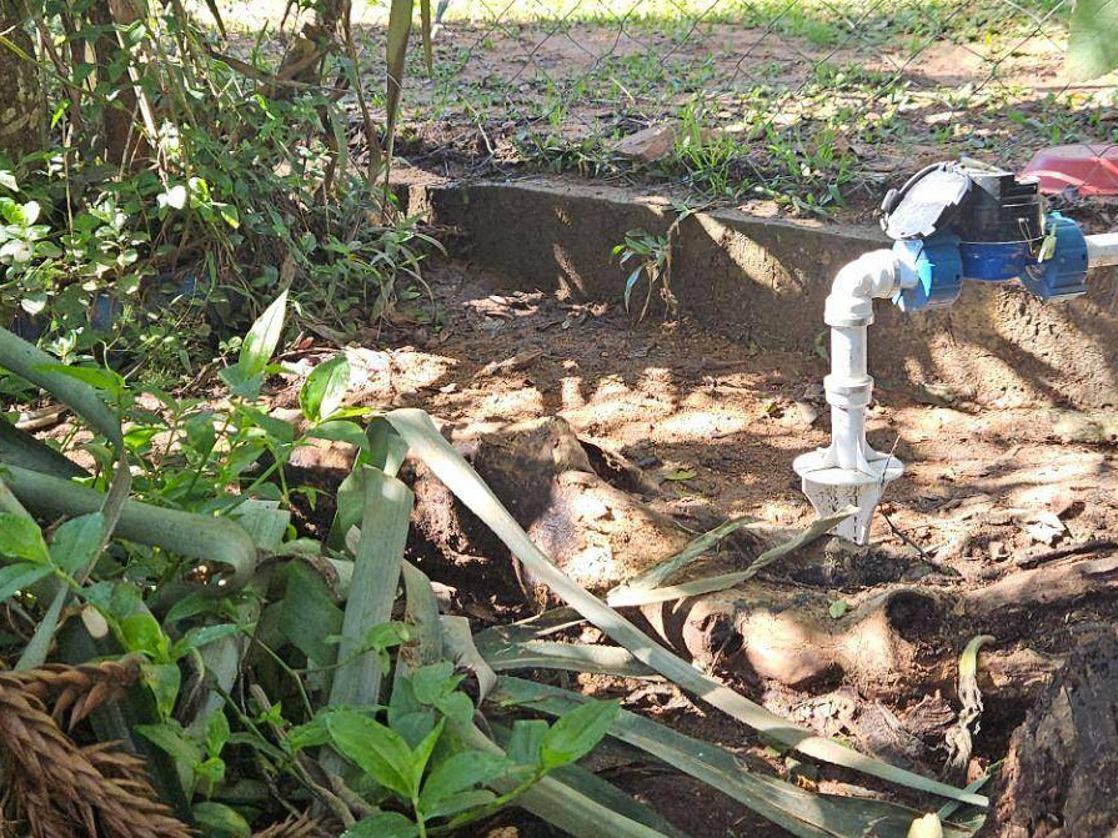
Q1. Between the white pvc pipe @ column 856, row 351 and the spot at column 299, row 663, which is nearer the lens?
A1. the spot at column 299, row 663

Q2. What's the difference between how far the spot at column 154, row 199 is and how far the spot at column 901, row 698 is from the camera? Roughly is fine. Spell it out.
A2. one hundred centimetres

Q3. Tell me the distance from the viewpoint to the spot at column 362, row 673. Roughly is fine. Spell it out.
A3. one hundred sixty-seven centimetres

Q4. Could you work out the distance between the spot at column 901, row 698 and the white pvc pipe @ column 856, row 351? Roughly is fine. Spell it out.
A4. forty-four centimetres

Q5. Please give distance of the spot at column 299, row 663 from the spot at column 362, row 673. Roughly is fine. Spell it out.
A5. ten centimetres

